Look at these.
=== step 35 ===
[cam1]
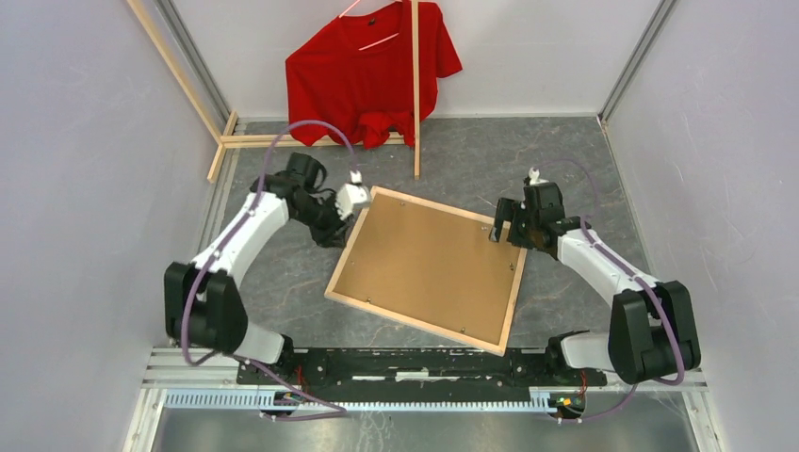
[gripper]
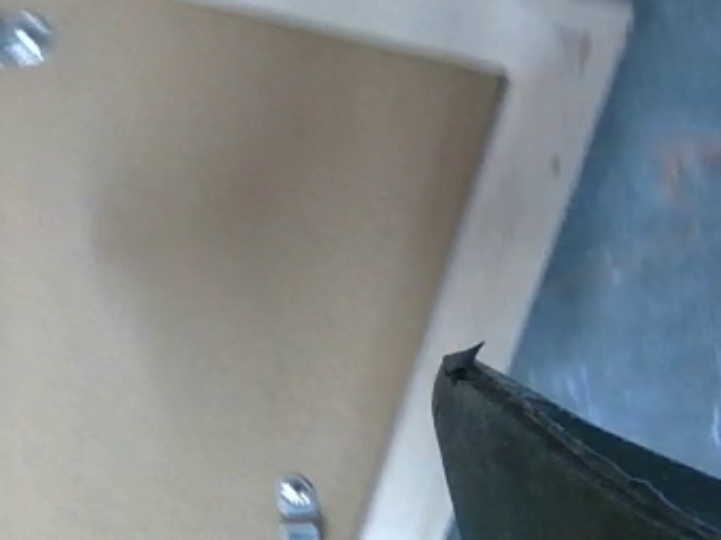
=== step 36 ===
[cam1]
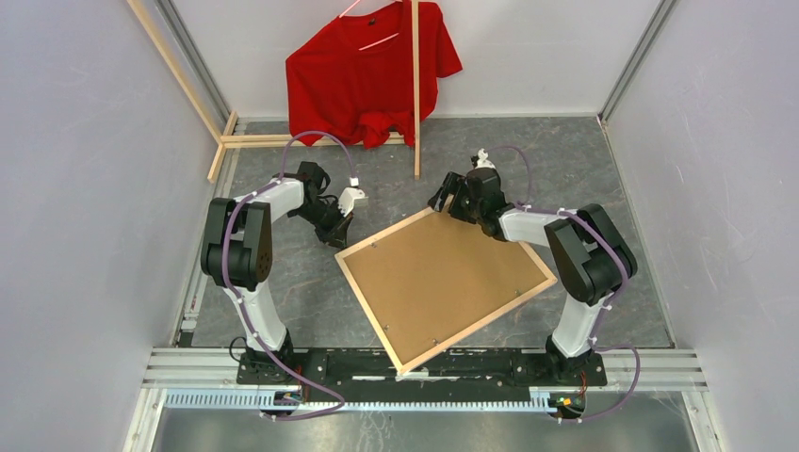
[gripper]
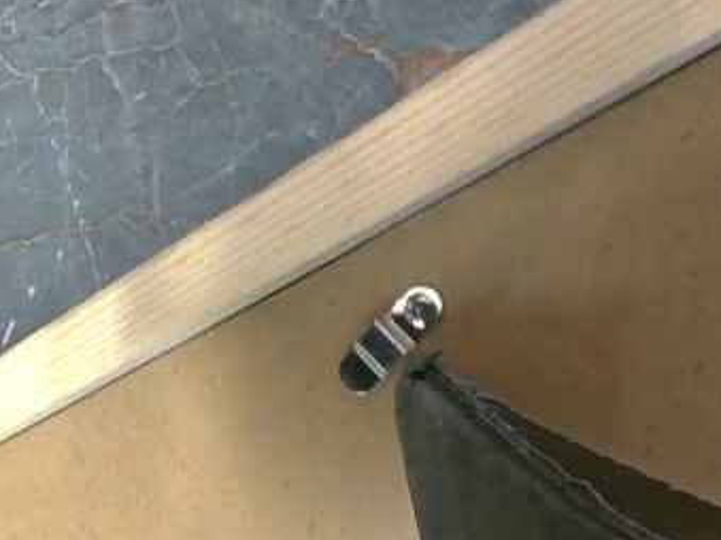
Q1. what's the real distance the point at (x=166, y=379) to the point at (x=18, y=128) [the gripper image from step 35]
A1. about 2.5 inches

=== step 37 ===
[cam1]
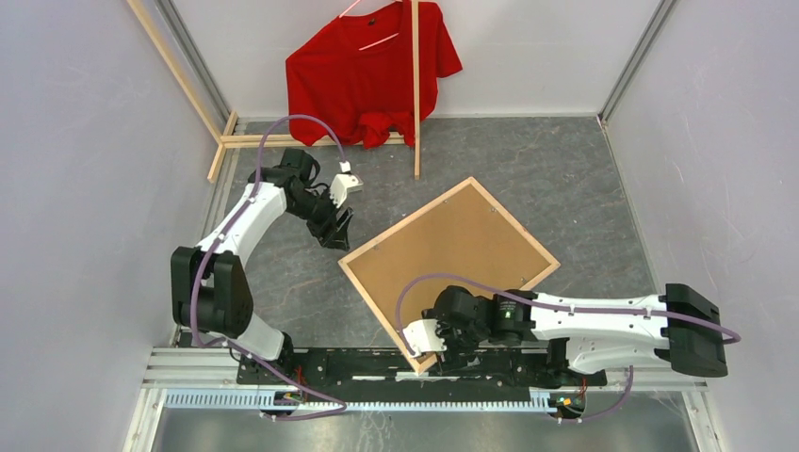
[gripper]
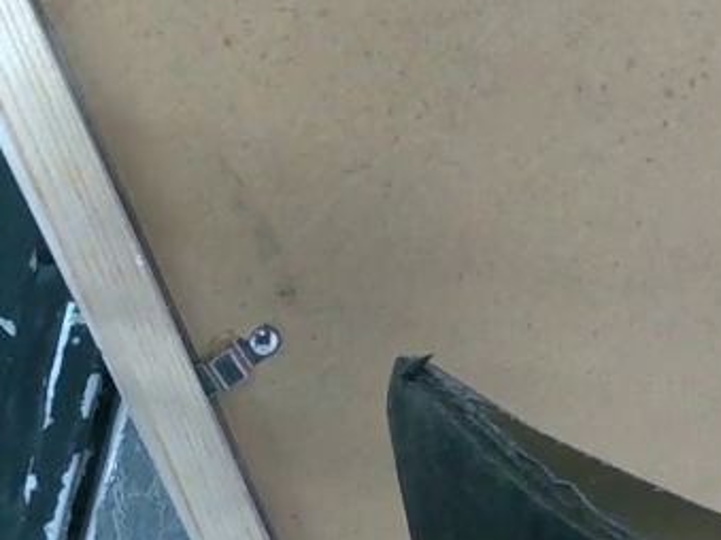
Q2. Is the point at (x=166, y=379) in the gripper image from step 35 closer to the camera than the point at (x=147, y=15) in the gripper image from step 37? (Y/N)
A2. N

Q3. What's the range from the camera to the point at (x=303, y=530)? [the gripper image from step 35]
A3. about 8.3 inches

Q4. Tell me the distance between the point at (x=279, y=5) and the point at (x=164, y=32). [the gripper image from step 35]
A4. about 0.9 inches

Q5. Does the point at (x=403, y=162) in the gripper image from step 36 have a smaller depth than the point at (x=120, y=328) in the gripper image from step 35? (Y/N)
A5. Y

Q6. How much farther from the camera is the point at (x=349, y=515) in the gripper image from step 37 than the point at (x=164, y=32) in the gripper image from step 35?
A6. 1.3 inches

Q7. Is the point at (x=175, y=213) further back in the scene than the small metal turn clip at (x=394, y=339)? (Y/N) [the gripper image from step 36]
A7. Y

